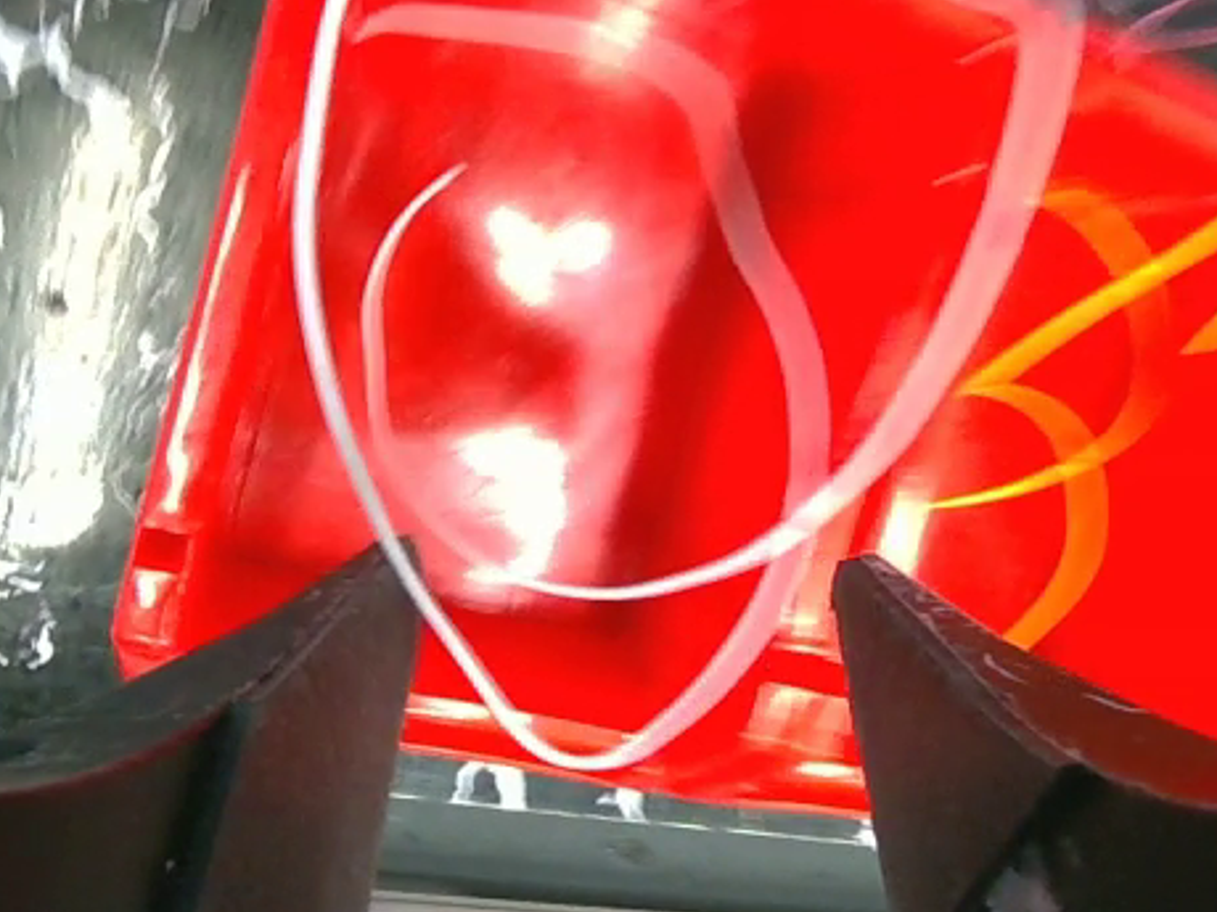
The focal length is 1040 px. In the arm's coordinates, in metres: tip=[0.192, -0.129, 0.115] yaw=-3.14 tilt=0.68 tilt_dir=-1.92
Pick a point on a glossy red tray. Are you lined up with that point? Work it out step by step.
Glossy red tray: pixel (1191, 474)
Where the gripper would land if it went straight down: (518, 424)
Error right in the image ~ 0.167 m
Error up in the image ~ -0.012 m
Image right, in the arm's axes = (cos(yaw), sin(yaw)) = (cos(-3.14), sin(-3.14)) = (-1.000, -0.002)
Image up, in the arm's axes = (-sin(yaw), cos(yaw)) = (0.002, -1.000)
Move = error right * image right + error up * image up = 0.167 * (-1.000, -0.002) + (-0.012) * (0.002, -1.000) = (-0.167, 0.012) m
Target = tip + move = (0.192, -0.129) + (-0.167, 0.012) = (0.025, -0.117) m
Length of the move = sqrt((-0.167)**2 + 0.012**2) = 0.167 m
Lined up (within 0.02 m)? 0.167 >= 0.02, so no
